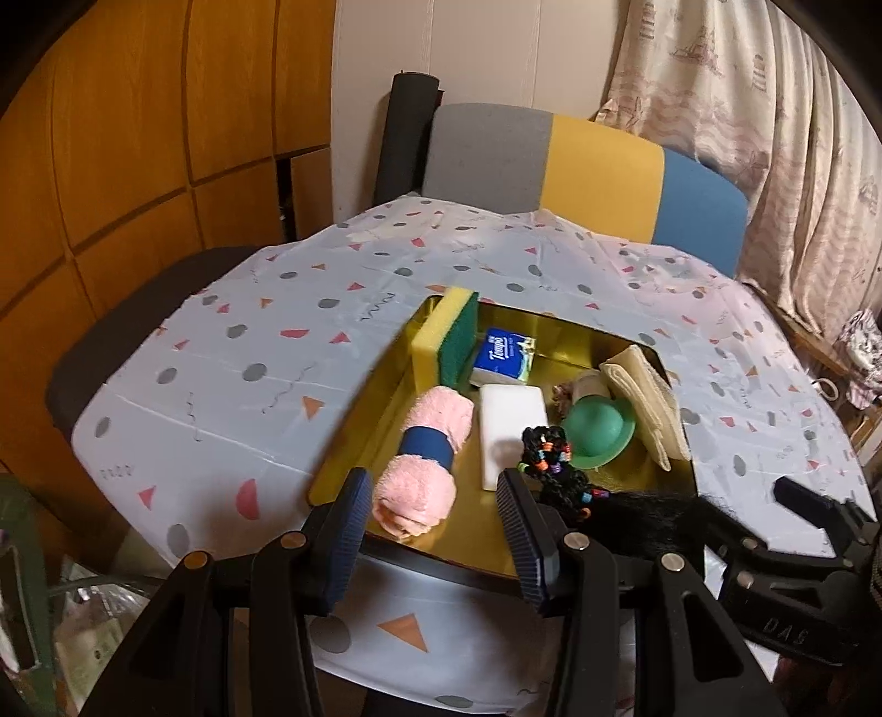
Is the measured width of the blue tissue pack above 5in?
no

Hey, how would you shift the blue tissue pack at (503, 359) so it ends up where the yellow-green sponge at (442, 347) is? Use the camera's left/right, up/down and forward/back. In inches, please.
left: 2.3in, up: 0.3in, back: 1.6in

